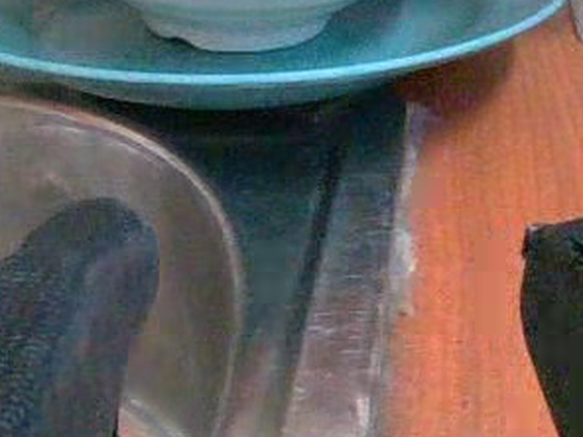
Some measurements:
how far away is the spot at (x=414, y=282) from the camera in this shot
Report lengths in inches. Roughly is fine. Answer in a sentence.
The depth of the spot at (x=414, y=282) is 8 in.
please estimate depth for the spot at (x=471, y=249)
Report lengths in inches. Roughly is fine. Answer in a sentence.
In this image, the depth of the spot at (x=471, y=249) is roughly 8 in.
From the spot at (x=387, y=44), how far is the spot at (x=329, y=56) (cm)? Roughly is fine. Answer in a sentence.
The 3D distance between the spot at (x=387, y=44) and the spot at (x=329, y=56) comes to 2 cm.
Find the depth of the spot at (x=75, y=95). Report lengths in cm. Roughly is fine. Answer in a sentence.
The distance from the camera to the spot at (x=75, y=95) is 26 cm.
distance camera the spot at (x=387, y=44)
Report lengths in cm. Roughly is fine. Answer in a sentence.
Looking through the camera, the spot at (x=387, y=44) is about 27 cm away.
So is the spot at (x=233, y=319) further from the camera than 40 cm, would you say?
No.
